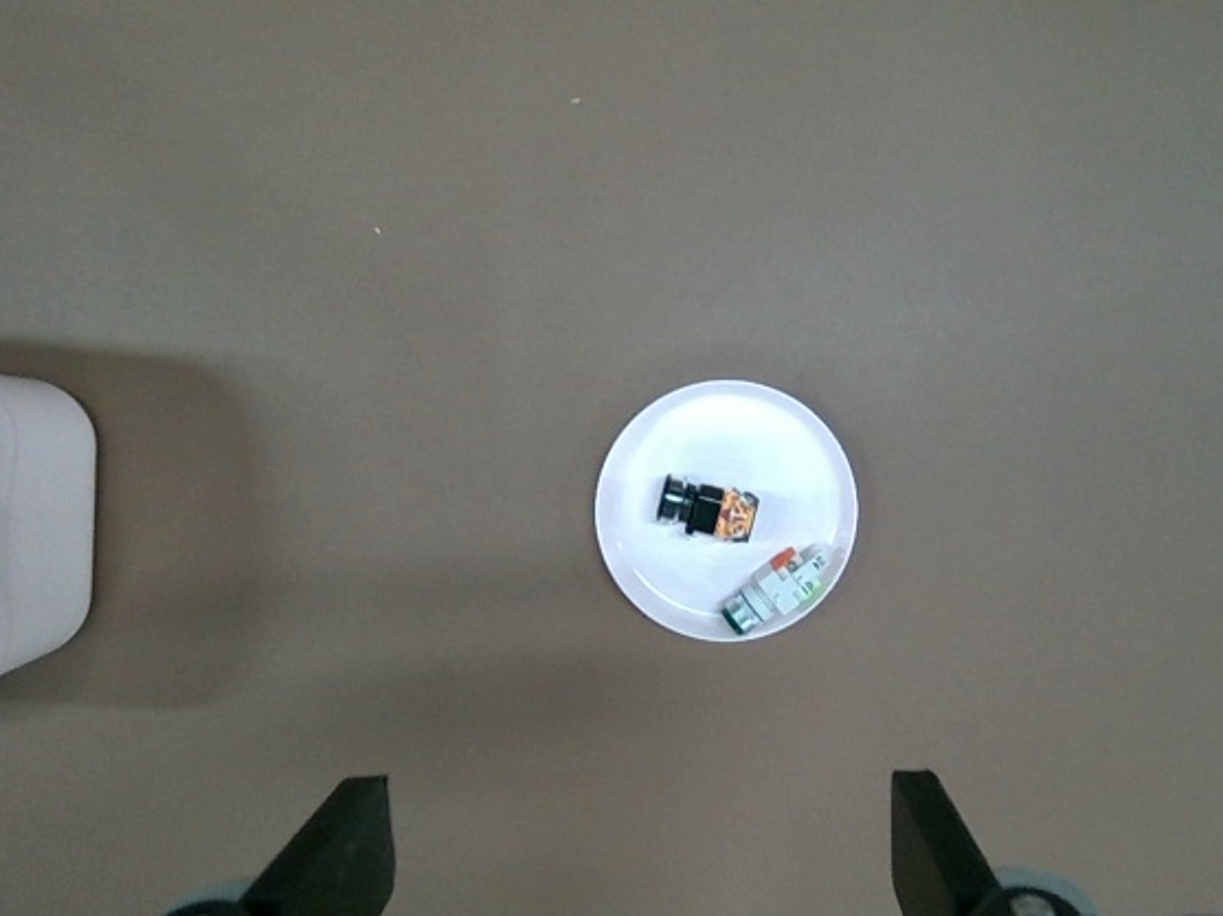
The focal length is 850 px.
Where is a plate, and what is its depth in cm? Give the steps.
Position in the image: (727, 433)
Endpoints: (596, 510), (857, 510)
Apparent span = 857 - 596 = 261 px
True span ≈ 18.5 cm
Depth = focal length * true span / apparent span = 850 * 18.5 / 261 = 60.2 cm
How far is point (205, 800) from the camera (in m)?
0.623
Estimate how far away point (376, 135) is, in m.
0.593
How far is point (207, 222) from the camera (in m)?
0.596
